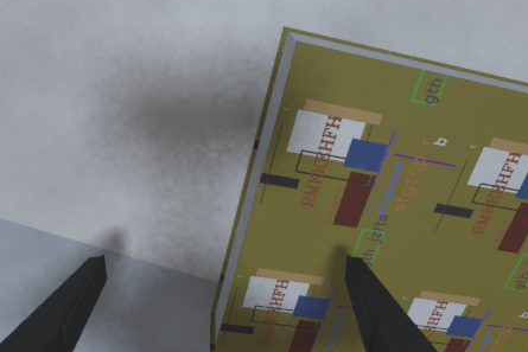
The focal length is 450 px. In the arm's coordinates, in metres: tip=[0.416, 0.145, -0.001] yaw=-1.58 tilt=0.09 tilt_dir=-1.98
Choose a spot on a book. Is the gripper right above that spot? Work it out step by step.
Book: pixel (436, 222)
Spot straight below the gripper: (223, 204)
Error right in the picture ~ 0.081 m
Error up in the picture ~ 0.007 m (measured parallel to the ground, though from here the point appears below the landing spot)
Picture right, in the arm's axes = (cos(yaw), sin(yaw)) = (cos(-1.58), sin(-1.58)) = (-0.009, -1.000)
Picture up, in the arm's axes = (-sin(yaw), cos(yaw)) = (1.000, -0.009)
Move = error right * picture right + error up * picture up = 0.081 * (-0.009, -1.000) + 0.007 * (1.000, -0.009) = (0.006, -0.081) m
Goal = tip + move = (0.416, 0.145) + (0.006, -0.081) = (0.422, 0.064) m
Distance to move = sqrt(0.006**2 + (-0.081)**2) = 0.081 m
Lined up (within 0.02 m)? 0.081 >= 0.02, so no
